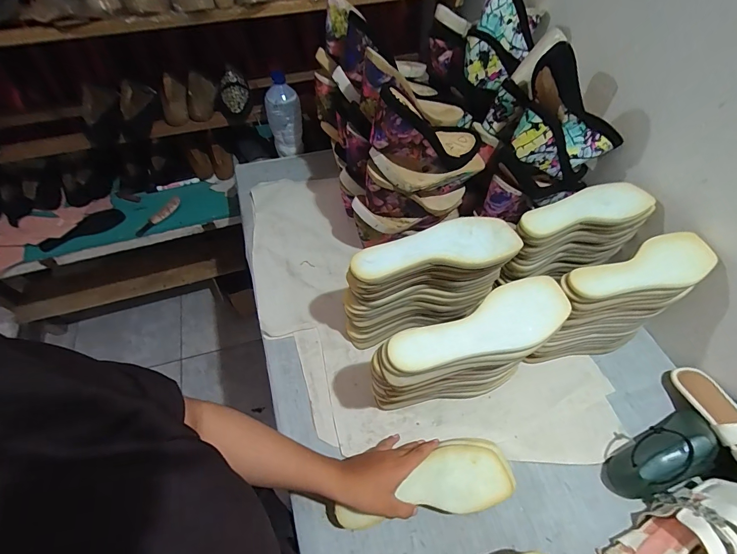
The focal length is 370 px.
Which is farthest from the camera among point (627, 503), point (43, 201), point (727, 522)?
point (43, 201)

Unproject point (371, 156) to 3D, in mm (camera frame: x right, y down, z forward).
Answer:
(5, -186, 569)

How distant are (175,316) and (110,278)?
28.5 centimetres

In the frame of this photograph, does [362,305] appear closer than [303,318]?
Yes

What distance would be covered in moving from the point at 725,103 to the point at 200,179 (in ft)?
3.651

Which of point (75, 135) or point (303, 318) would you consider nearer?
point (303, 318)

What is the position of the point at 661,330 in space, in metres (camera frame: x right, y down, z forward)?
(0.520, 0.095, 0.649)

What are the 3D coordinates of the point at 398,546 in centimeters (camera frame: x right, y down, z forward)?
(3.9, 35.9, 48.7)

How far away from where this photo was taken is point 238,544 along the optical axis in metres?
0.235

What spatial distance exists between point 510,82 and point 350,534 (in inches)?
29.49

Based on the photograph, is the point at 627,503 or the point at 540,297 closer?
the point at 540,297

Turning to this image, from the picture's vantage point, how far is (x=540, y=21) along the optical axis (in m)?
0.723

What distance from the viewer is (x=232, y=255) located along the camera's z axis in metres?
1.371

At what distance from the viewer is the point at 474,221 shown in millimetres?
548

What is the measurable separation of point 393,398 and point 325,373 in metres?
0.133

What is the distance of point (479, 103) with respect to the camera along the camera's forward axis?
0.759 metres

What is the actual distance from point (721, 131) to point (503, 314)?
0.409 meters

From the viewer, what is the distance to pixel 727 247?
1.731 feet

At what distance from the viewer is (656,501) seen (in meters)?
0.513

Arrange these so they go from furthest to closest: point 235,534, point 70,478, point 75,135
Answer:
point 75,135, point 235,534, point 70,478

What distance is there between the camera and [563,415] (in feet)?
1.914

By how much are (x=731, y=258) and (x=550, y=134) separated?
0.312 metres

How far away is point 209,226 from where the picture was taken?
1008mm
